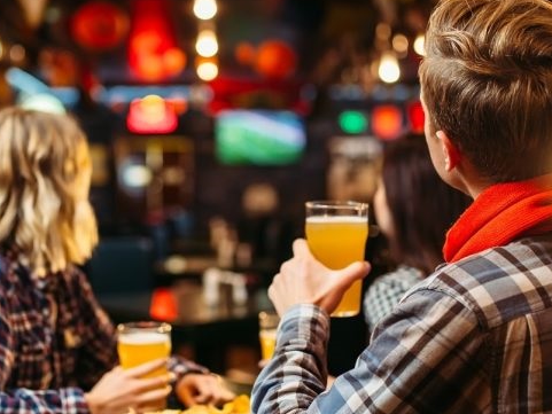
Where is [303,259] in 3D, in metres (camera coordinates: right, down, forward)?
(0.05, 0.09, 1.52)

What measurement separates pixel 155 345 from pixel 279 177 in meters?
16.7

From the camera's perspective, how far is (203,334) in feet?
11.6

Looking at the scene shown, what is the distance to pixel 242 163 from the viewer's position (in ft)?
60.5

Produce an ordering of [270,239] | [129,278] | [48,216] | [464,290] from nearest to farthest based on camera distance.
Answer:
[464,290], [48,216], [129,278], [270,239]

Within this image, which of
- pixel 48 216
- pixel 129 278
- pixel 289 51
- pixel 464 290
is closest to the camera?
pixel 464 290

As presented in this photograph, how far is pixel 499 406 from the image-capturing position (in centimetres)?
115

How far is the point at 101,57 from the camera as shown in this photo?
1486 centimetres

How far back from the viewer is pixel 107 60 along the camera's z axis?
1530cm

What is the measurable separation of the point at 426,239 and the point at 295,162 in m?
16.2

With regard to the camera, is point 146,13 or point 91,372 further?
point 146,13

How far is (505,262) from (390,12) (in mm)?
6723

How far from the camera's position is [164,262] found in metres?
6.69

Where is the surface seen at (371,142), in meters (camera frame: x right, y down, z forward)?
(1.98, -1.34, 18.70)

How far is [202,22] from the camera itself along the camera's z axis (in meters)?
11.4

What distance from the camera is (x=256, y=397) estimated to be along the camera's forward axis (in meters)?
1.34

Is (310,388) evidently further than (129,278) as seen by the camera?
No

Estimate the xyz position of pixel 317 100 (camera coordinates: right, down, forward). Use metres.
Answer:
(0.77, -2.00, 16.72)

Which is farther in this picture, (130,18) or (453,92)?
(130,18)

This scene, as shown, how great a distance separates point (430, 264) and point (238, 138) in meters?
16.1

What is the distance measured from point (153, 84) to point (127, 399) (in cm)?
1550

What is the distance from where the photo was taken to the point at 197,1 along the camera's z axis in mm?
6716

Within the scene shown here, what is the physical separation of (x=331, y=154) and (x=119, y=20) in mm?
11154
